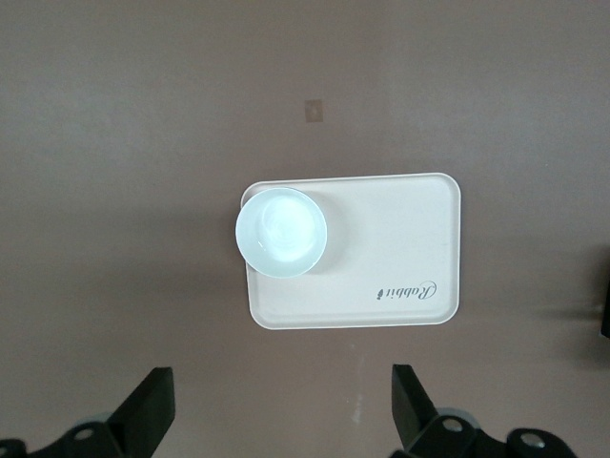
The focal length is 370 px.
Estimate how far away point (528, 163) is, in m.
0.51
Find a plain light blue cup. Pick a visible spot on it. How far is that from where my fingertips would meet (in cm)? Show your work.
Where the fingertips would meet: pixel (284, 372), depth ≈ 16.4 cm
Plain light blue cup: pixel (280, 228), depth ≈ 51.8 cm
Ahead = object depth - fingertip depth = 51.8 - 16.4 = 35.4 cm
Right of the fingertips ≈ -2.8 cm
Down from the fingertips ≈ -6.9 cm
Distance = √(ahead² + right² + down²) = √(35.4² + (-2.8)² + (-6.9)²) = 36.2 cm
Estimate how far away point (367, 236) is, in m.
0.53
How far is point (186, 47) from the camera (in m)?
0.50
